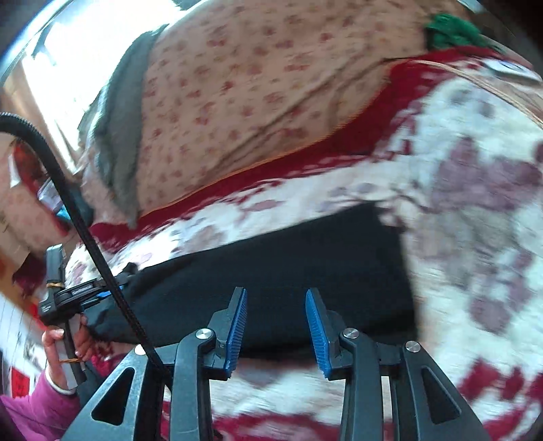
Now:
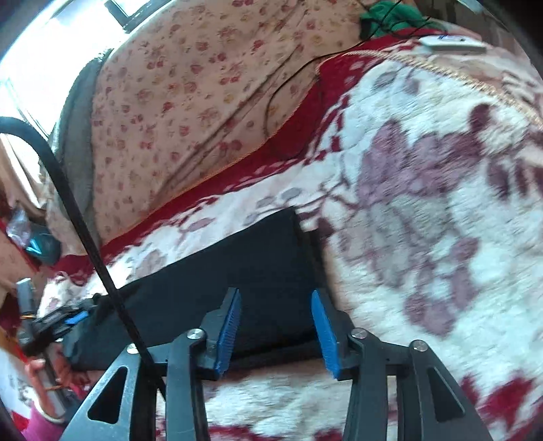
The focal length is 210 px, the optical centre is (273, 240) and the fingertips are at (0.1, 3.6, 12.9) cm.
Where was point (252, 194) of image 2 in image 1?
[322, 183]
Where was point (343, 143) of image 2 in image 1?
[417, 149]
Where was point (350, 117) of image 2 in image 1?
[424, 125]
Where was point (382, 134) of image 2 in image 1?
[456, 148]
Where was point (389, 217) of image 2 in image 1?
[460, 224]
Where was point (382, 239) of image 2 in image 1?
[453, 243]
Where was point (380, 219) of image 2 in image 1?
[452, 225]
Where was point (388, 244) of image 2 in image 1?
[458, 248]
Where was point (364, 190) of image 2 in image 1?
[437, 196]
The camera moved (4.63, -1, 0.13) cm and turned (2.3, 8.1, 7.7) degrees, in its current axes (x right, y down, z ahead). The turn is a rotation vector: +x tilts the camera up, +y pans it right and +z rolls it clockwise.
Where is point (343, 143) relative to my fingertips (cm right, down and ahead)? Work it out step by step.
Same point in image 1: (417, 149)
Lens distortion: too large to triangulate
Depth by eye ≈ 22.2 cm
Right of the camera ≈ 8.5 cm
Down from the camera ≈ -11.6 cm
Offset = (right, down, depth) - fingertips = (8.5, -11.6, 22.2) - (0.1, 3.6, 12.9) = (8.4, -15.2, 9.3) cm
Between the fingers? no
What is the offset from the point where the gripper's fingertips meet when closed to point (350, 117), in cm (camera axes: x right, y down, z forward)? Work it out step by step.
Same point in image 1: (424, 125)
Lens distortion: too large to triangulate
Depth by eye ≈ 20.1 cm
Right of the camera ≈ 9.0 cm
Down from the camera ≈ -14.3 cm
Offset = (right, down, depth) - fingertips = (9.0, -14.3, 20.1) - (0.1, 3.6, 12.9) = (8.9, -17.9, 7.2) cm
Between the fingers? no
